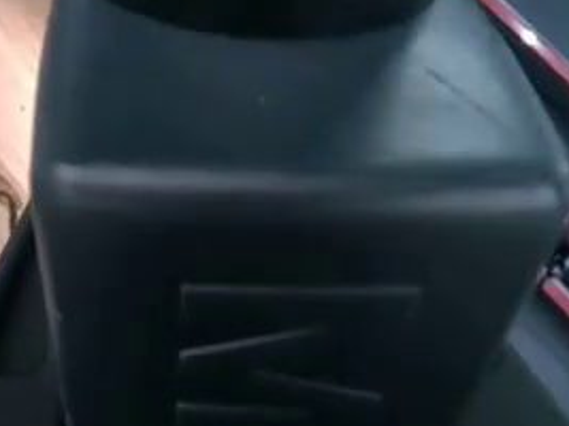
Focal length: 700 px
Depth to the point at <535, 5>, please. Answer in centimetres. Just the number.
196.7
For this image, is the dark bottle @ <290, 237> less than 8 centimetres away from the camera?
Yep
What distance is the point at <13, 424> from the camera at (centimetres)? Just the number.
7.0
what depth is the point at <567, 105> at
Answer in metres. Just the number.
1.928
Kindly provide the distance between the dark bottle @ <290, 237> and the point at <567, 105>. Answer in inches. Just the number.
79.8
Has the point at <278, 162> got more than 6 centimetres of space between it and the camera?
Nope
